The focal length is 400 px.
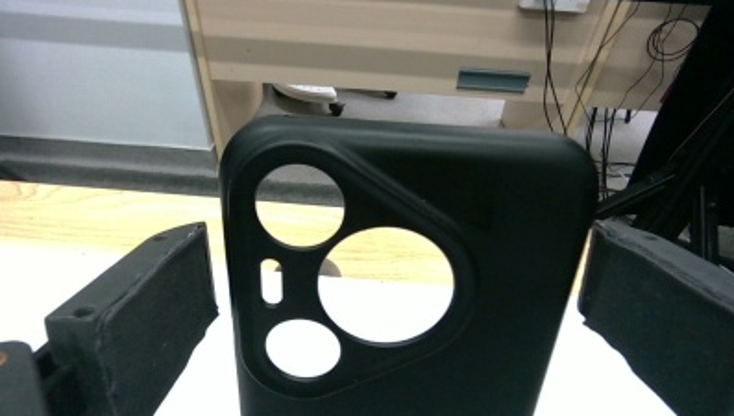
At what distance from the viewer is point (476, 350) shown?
0.303 feet

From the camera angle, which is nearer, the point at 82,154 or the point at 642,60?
the point at 642,60

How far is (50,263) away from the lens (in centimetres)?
25.8

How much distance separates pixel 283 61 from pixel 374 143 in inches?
50.12

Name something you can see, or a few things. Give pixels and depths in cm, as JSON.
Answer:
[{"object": "black phone case", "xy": [524, 267], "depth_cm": 8.5}]

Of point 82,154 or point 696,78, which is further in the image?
point 82,154

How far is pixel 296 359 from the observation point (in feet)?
0.708

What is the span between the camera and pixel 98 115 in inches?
52.97

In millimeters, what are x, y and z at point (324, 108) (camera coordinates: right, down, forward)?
(-197, -460, 1856)

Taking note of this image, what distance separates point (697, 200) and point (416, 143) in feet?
4.057

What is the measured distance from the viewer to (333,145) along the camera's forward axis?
0.067 m

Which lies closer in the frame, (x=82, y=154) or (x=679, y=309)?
(x=679, y=309)

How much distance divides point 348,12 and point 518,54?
50.8 centimetres

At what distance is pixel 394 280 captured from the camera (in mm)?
270

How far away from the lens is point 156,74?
1.252m

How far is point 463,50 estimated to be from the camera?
1.185 metres

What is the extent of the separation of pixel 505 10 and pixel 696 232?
2.489 ft

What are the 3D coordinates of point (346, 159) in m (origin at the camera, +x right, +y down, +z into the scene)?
(-0.003, -0.008, 0.069)
